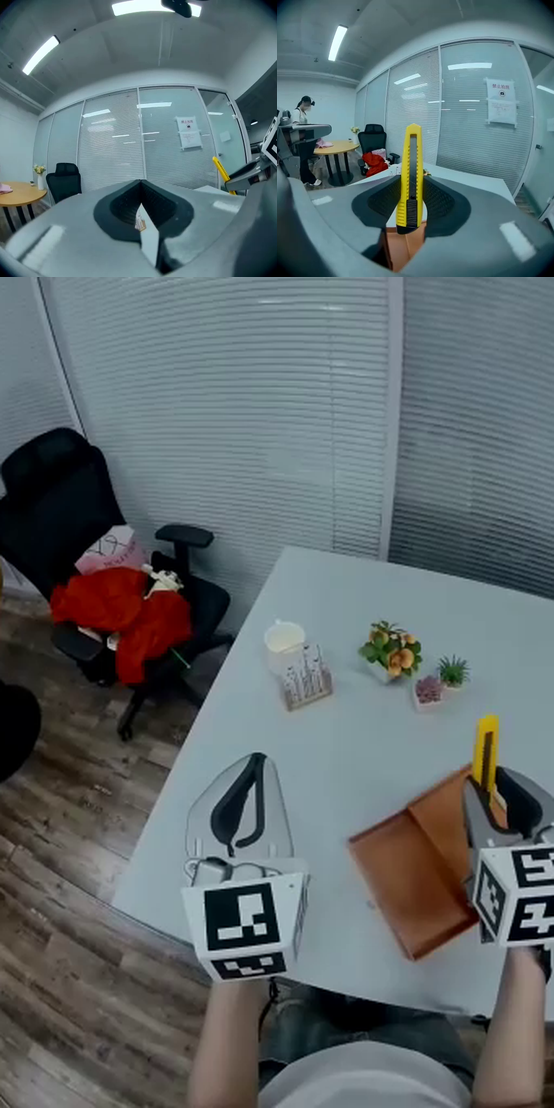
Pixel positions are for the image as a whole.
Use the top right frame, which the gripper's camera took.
3D distance between the yellow utility knife at pixel x=410, y=174 and the spot at pixel x=476, y=113	36.4 inches
the yellow utility knife at pixel x=410, y=174 observed depth	4.0 inches
the spot at pixel x=362, y=132 vs the spot at pixel x=483, y=94 closest	the spot at pixel x=483, y=94
the spot at pixel x=476, y=113 depth estimate	28.0 inches
